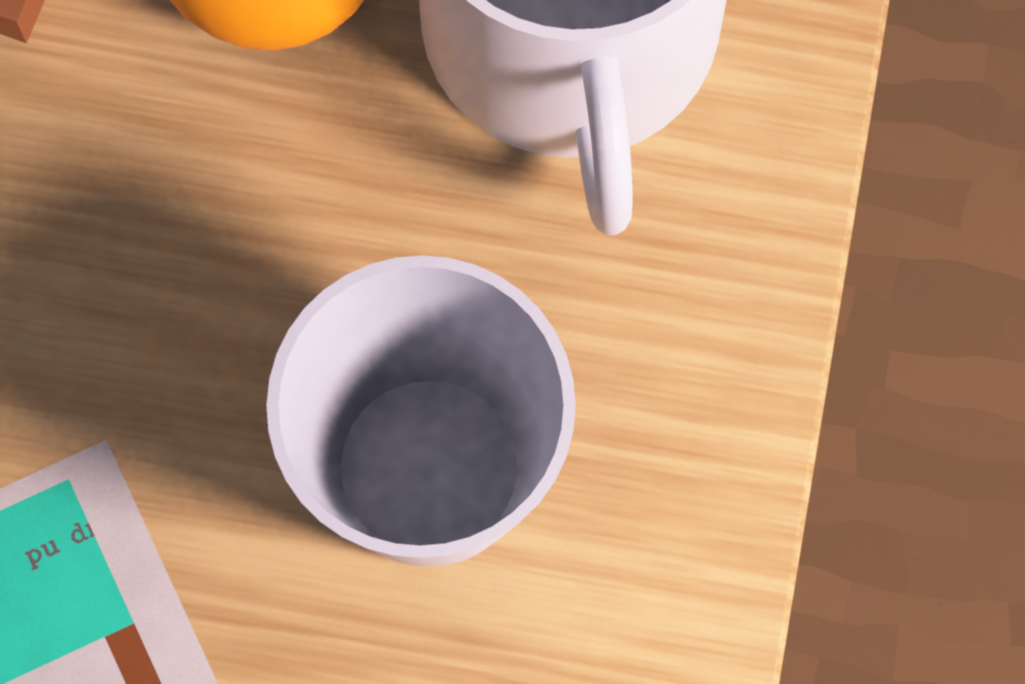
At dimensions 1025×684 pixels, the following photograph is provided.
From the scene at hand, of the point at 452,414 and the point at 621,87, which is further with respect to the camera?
the point at 452,414

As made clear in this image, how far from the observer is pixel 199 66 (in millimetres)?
952

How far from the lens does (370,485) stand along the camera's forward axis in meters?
0.920

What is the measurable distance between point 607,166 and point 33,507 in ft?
0.631

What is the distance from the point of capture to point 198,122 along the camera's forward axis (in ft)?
3.110

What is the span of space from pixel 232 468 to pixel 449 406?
6.2cm

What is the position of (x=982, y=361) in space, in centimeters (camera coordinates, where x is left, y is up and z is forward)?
(-24.1, -1.0, 171.4)

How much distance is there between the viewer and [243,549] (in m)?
0.920

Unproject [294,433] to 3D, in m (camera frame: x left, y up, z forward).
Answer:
(0.056, -0.024, 0.858)

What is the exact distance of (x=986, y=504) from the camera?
169.7 cm

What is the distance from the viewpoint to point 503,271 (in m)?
0.938

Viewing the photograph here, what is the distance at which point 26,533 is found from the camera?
92.1cm

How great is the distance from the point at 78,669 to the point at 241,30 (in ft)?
0.591

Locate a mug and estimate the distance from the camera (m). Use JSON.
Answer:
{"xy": [572, 74], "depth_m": 0.871}

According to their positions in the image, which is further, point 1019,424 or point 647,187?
point 1019,424

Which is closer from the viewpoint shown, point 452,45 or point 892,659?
point 452,45

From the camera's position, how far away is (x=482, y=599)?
0.917 metres

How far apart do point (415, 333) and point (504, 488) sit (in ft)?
0.184
